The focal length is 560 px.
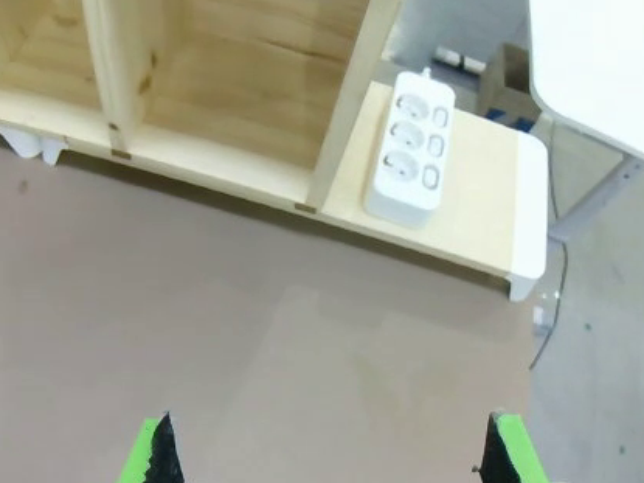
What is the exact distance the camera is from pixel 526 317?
1.975 ft

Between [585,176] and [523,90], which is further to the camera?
[585,176]

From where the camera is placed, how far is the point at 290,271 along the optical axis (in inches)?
22.61

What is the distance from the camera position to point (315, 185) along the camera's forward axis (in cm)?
51.0

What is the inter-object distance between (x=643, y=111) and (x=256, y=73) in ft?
2.217

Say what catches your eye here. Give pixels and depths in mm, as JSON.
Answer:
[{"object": "white power strip", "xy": [410, 149], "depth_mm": 560}]

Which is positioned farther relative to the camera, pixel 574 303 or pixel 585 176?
pixel 585 176

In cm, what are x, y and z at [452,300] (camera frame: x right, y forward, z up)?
(14.1, 59.3, -6.3)

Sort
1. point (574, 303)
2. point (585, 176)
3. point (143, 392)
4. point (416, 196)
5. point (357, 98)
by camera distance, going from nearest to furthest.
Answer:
point (357, 98), point (143, 392), point (416, 196), point (574, 303), point (585, 176)

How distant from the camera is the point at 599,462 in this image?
146.0 cm

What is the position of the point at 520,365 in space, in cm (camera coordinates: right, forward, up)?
(21.7, 57.5, -13.3)

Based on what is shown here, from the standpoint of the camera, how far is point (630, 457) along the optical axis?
1.482 metres

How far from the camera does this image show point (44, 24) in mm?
576

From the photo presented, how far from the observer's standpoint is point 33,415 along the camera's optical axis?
1.510 feet

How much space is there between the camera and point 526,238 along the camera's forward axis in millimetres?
589

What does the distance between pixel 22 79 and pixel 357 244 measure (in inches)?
16.26

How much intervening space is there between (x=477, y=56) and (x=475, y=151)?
5.471ft

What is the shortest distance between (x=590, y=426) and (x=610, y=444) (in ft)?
0.326
